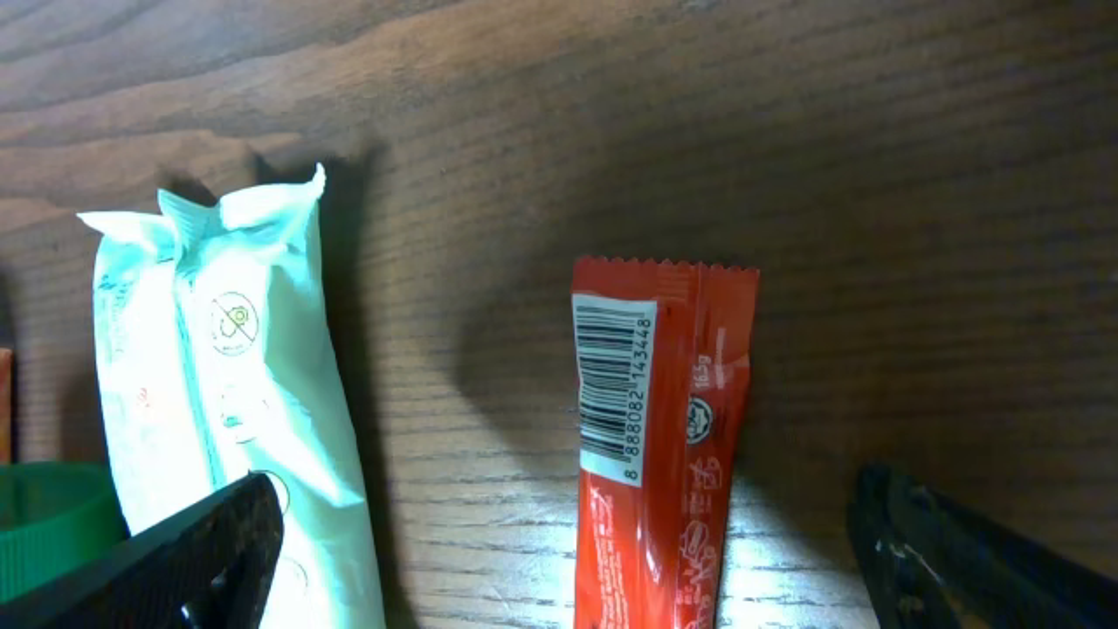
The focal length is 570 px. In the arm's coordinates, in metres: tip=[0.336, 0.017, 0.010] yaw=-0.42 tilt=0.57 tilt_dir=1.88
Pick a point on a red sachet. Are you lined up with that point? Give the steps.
Red sachet: pixel (661, 313)
Going straight down, the gripper lands at: (575, 499)
Gap right in the picture ≈ 0.015 m
Gap up in the picture ≈ 0.035 m
Picture right, in the arm's axes = (cos(yaw), sin(yaw)) = (cos(-0.42), sin(-0.42)) = (0.913, -0.408)
Picture up, in the arm's axes = (-sin(yaw), cos(yaw)) = (0.408, 0.913)
Move = gap right · picture right + gap up · picture up = 0.015 · (0.913, -0.408) + 0.035 · (0.408, 0.913) = (0.028, 0.026) m
Goal = tip + move = (0.336, 0.017) + (0.028, 0.026) = (0.364, 0.043) m
Distance to move = √(0.028² + 0.026²) = 0.038 m
Lined up (within 0.02 m)? 0.038 ≥ 0.02, so no
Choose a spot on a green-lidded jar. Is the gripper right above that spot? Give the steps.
Green-lidded jar: pixel (60, 509)
Going straight down, the gripper lands at: (575, 499)
Gap right in the picture ≈ -0.144 m
Gap up in the picture ≈ -0.019 m
Picture right, in the arm's axes = (cos(yaw), sin(yaw)) = (cos(-0.42), sin(-0.42)) = (0.913, -0.408)
Picture up, in the arm's axes = (-sin(yaw), cos(yaw)) = (0.408, 0.913)
Move = gap right · picture right + gap up · picture up = -0.144 · (0.913, -0.408) + (-0.019) · (0.408, 0.913) = (-0.139, 0.041) m
Goal = tip + move = (0.336, 0.017) + (-0.139, 0.041) = (0.197, 0.058) m
Distance to move = √((-0.139)² + 0.041²) = 0.145 m
Lined up (within 0.02 m)? 0.145 ≥ 0.02, so no
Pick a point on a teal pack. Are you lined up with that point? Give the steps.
Teal pack: pixel (222, 400)
Going straight down, the gripper lands at: (575, 499)
Gap right in the picture ≈ -0.073 m
Gap up in the picture ≈ 0.016 m
Picture right, in the arm's axes = (cos(yaw), sin(yaw)) = (cos(-0.42), sin(-0.42)) = (0.913, -0.408)
Picture up, in the arm's axes = (-sin(yaw), cos(yaw)) = (0.408, 0.913)
Move = gap right · picture right + gap up · picture up = -0.073 · (0.913, -0.408) + 0.016 · (0.408, 0.913) = (-0.060, 0.044) m
Goal = tip + move = (0.336, 0.017) + (-0.060, 0.044) = (0.276, 0.061) m
Distance to move = √((-0.060)² + 0.044²) = 0.074 m
Lined up (within 0.02 m)? 0.074 ≥ 0.02, so no
